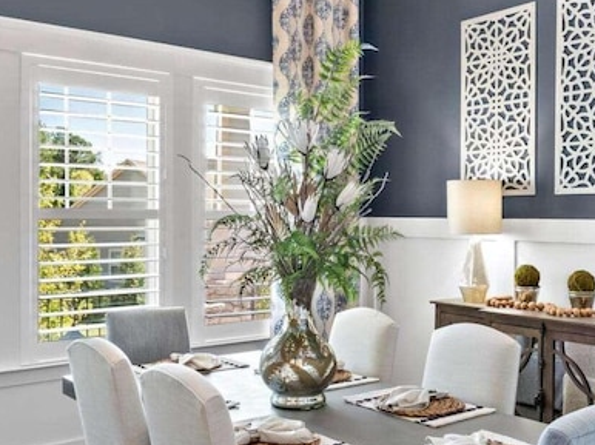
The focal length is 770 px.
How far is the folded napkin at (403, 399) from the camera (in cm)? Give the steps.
Opposite edges: (376, 399), (430, 402)
Real size ≈ 18.4 cm
Size in pixels = √((430 − 376)² + (402 − 399)²) = 54 px
Distance = focal length × real size / size in pixels = 770 × 18.4 / 54 = 262.4 cm
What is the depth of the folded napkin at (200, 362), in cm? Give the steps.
Opposite edges: (172, 355), (222, 368)
Real size ≈ 21.3 cm
Size in pixels = √((222 − 172)² + (368 − 355)²) = 52 px
Distance = focal length × real size / size in pixels = 770 × 21.3 / 52 = 315.4 cm
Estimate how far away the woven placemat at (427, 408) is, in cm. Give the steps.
Opposite edges: (378, 411), (463, 402)
Real size ≈ 28.2 cm
Size in pixels = √((463 − 378)² + (411 − 402)²) = 85 px
Distance = focal length × real size / size in pixels = 770 × 28.2 / 85 = 255.5 cm
